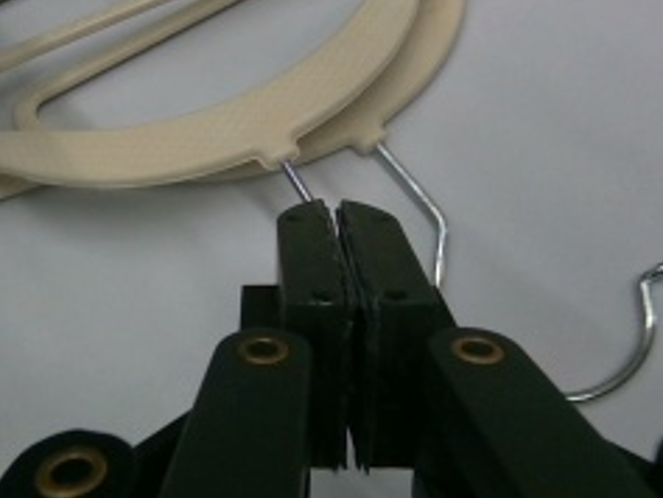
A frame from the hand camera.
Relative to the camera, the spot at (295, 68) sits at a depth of 0.160 m.
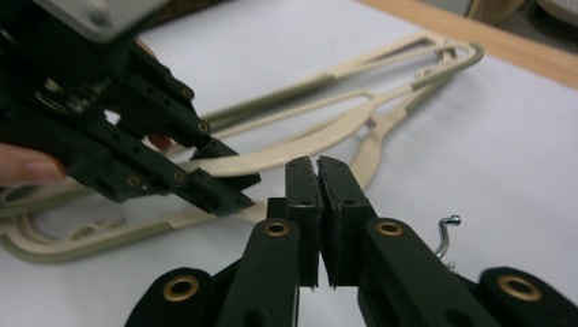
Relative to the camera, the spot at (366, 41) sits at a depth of 0.329 m.
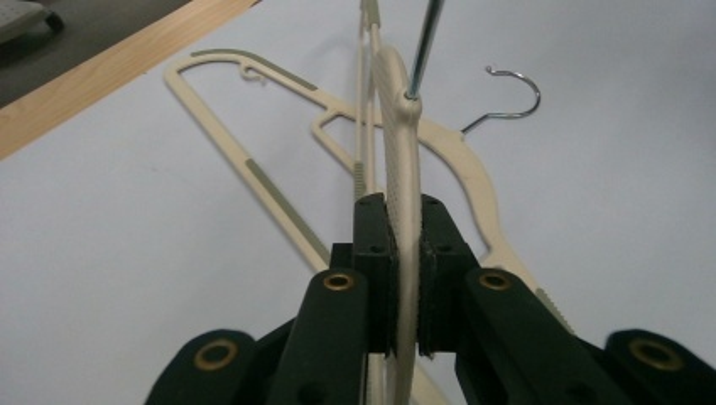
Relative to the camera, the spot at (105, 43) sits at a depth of 1.332 m.
